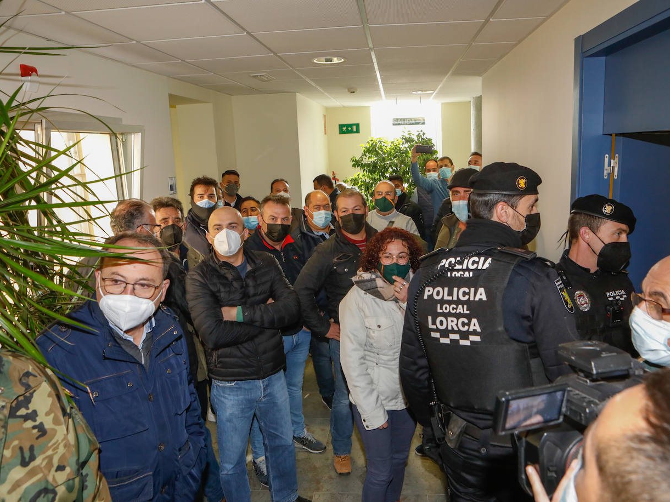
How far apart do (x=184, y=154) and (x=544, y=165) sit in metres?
5.37

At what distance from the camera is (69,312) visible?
5.49ft

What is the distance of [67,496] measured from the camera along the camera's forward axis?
1138mm

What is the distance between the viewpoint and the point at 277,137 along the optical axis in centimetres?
785

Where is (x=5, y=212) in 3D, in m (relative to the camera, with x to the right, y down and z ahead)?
(-0.90, -0.10, 1.28)

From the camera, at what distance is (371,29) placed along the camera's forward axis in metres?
3.79

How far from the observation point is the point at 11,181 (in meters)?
1.25

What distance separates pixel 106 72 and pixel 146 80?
750 mm

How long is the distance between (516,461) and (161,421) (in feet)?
4.16

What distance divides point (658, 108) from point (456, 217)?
1.68 meters

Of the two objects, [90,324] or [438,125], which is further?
[438,125]

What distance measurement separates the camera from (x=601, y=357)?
874 millimetres

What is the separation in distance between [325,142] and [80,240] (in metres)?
10.2

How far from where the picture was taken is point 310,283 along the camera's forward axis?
284cm

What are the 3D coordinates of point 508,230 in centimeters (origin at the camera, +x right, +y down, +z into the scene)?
(64, -8, 168)

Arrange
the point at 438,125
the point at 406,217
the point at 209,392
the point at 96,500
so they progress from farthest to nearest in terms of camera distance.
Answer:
the point at 438,125 → the point at 406,217 → the point at 209,392 → the point at 96,500

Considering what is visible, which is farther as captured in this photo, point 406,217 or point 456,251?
point 406,217

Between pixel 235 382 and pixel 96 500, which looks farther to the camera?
pixel 235 382

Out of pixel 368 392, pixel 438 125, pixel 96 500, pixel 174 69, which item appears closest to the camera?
pixel 96 500

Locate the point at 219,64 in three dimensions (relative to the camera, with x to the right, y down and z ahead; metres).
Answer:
(-1.25, -2.04, 5.03)

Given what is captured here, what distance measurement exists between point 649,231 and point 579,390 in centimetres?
262

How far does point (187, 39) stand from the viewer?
3.86 metres

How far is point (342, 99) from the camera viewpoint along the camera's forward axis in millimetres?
9234
